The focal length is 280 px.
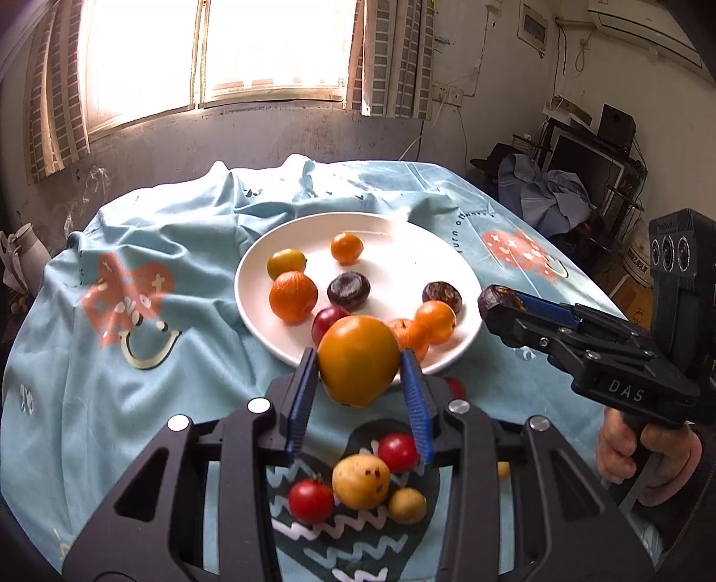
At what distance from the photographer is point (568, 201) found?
844 millimetres

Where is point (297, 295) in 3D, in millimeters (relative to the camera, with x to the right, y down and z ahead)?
(-52, 10, 232)

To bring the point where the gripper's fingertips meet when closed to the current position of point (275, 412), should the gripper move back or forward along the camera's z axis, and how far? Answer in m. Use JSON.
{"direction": "back", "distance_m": 0.055}

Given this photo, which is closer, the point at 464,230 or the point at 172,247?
the point at 172,247

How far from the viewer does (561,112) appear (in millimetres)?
872

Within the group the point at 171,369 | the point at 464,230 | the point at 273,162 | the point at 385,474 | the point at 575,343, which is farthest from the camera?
the point at 273,162

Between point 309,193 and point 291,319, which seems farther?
point 309,193

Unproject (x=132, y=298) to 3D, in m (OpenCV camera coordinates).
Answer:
(-0.231, 0.015, 0.211)

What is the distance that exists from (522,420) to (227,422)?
236 millimetres

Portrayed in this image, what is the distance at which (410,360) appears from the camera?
0.110 meters

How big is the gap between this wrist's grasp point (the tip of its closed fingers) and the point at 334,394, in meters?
0.024

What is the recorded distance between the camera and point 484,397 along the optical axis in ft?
0.694

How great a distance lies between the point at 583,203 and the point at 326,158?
1.100 m

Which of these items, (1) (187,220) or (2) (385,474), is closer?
(2) (385,474)

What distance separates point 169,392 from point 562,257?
0.622 meters

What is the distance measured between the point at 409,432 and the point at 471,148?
4.504 ft

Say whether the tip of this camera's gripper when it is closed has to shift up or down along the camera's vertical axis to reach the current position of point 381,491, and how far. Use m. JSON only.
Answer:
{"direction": "down", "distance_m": 0.096}

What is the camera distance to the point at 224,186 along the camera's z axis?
1.426ft

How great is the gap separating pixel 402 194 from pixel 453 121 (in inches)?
37.08

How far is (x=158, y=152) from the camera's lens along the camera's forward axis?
28.50 inches

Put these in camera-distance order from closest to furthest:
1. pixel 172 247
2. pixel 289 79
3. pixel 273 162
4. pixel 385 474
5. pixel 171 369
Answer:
pixel 385 474 < pixel 171 369 < pixel 172 247 < pixel 289 79 < pixel 273 162

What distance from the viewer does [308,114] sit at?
2.884 ft

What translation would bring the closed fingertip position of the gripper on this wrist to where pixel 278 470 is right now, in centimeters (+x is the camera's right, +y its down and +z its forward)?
(-5.5, 9.5, 2.2)

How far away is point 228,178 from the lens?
439mm

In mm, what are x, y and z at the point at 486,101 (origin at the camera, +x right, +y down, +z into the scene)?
(634, -899, 1030)

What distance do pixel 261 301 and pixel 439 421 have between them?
220 mm

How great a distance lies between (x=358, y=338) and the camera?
11.1cm
